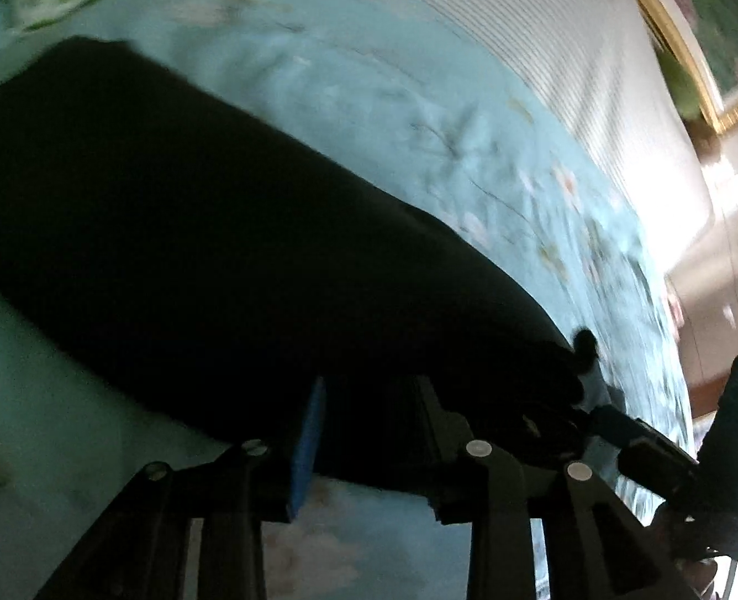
Input: So which is further, the striped white sheet at pixel x=567, y=35 or the light blue floral bedsheet at pixel x=401, y=107?
Output: The striped white sheet.
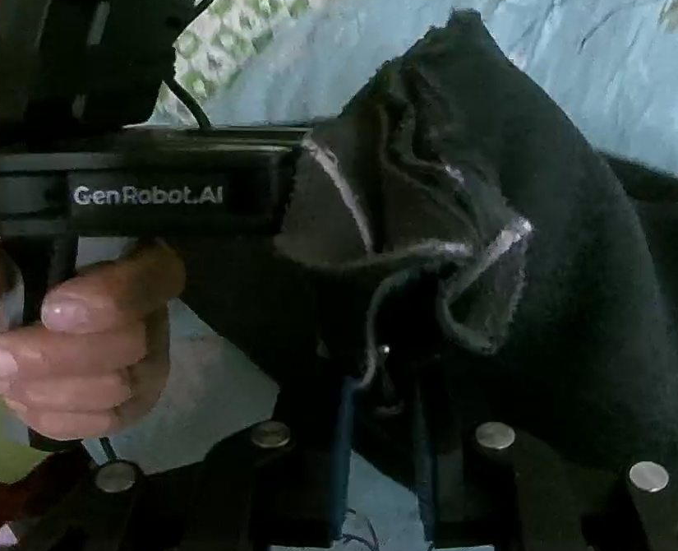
Input: So which is further, pixel x=154, y=351 or pixel x=182, y=224?
Output: Pixel x=154, y=351.
